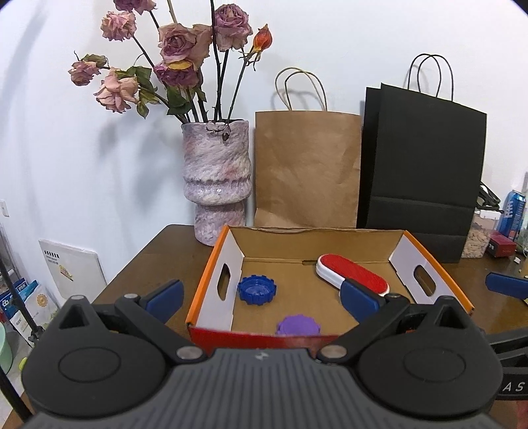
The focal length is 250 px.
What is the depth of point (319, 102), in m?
0.45
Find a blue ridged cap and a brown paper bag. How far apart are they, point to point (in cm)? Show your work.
Blue ridged cap: at (255, 289), depth ≈ 33.5 cm
Brown paper bag: at (307, 154), depth ≈ 43.6 cm
Gap across the image ≈ 23.6 cm
Depth gap = 43.6 - 33.5 = 10.1 cm
Total distance = sqrt(gap across the image^2 + depth gap^2) = sqrt(23.6^2 + 10.1^2) = 25.7 cm
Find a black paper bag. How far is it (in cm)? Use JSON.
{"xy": [422, 143], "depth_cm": 35.2}
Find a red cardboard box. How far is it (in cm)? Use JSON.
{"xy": [220, 319], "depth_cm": 27.1}
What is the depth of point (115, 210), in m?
0.62
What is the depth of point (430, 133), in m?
0.34
